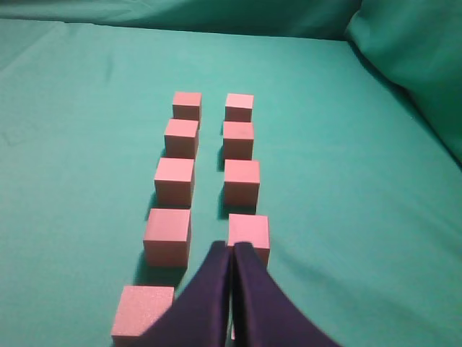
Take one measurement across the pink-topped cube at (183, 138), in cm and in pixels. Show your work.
Actual size ≈ 3.2 cm
Edge pixels: (164, 137), (197, 139)
Size in the image = √((197 - 164)² + (139 - 137)²) = 33 px
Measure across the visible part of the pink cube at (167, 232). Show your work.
Actual size ≈ 3.9 cm
Edge pixels: (166, 266), (168, 209)
Size in the image = √((168 - 166)² + (266 - 209)²) = 57 px
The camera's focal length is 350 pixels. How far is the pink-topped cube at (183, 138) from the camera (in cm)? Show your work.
Depth = focal length · actual size / size in the image = 350 · 3.2 / 33 = 33.9 cm
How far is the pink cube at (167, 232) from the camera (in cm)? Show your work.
Depth = focal length · actual size / size in the image = 350 · 3.9 / 57 = 23.9 cm
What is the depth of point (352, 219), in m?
0.296
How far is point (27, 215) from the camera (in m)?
0.280
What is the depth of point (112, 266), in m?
0.248
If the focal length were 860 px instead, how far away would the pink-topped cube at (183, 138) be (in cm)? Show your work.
Depth = focal length · actual size / size in the image = 860 · 3.2 / 33 = 83.4 cm
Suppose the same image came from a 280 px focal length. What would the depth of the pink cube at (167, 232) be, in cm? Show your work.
Depth = focal length · actual size / size in the image = 280 · 3.9 / 57 = 19.2 cm
